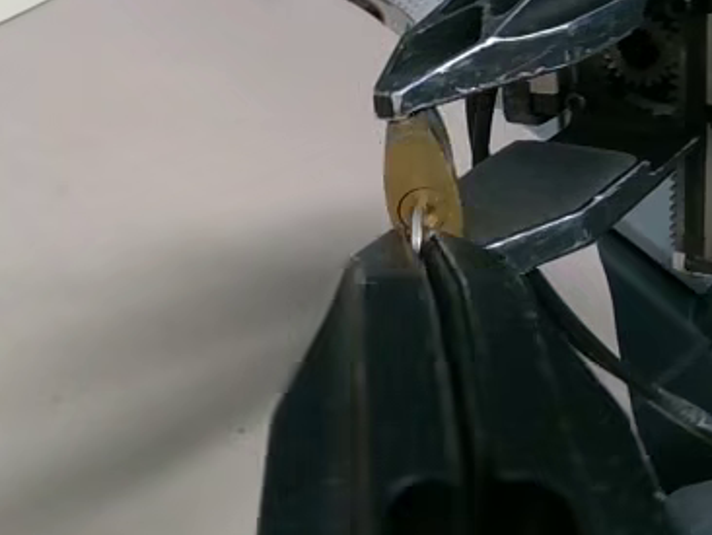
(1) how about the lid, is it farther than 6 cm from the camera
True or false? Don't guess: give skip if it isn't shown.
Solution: skip
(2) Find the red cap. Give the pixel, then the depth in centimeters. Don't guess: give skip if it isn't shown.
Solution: skip
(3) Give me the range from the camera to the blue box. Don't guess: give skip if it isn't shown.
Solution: skip
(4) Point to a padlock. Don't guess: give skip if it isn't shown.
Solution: column 423, row 183
